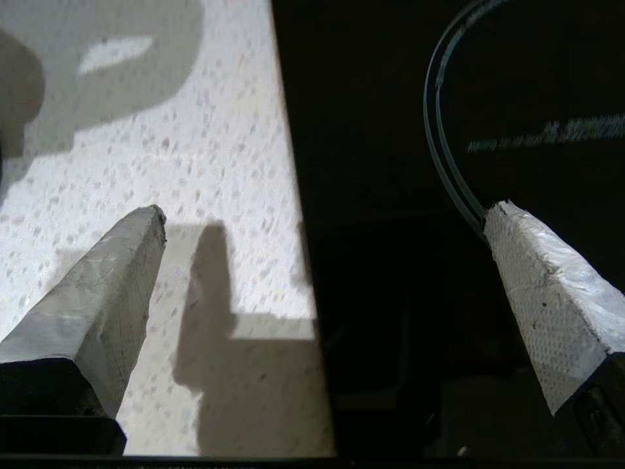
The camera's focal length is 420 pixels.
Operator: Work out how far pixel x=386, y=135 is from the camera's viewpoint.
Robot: 190 millimetres
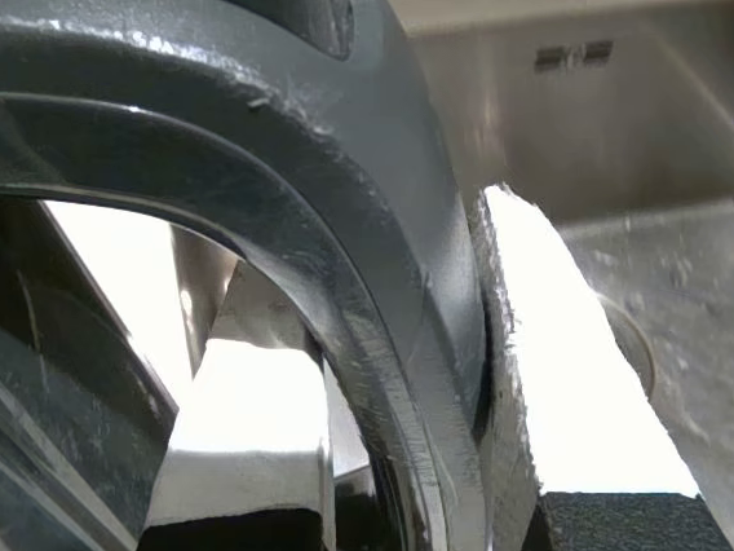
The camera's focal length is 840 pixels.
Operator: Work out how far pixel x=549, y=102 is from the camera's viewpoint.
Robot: 493 millimetres
